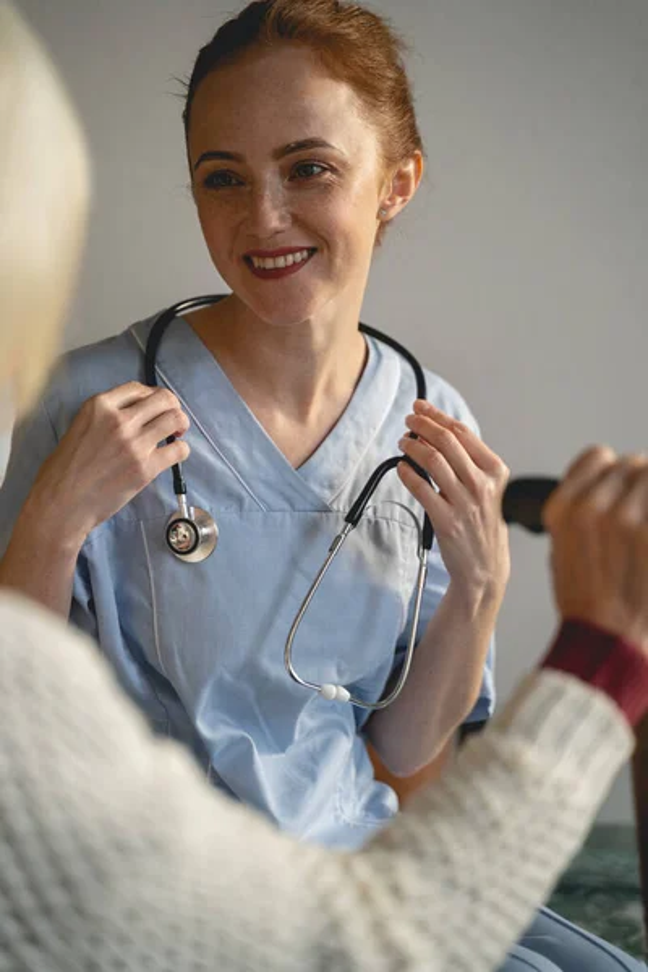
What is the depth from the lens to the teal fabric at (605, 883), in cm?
177.6
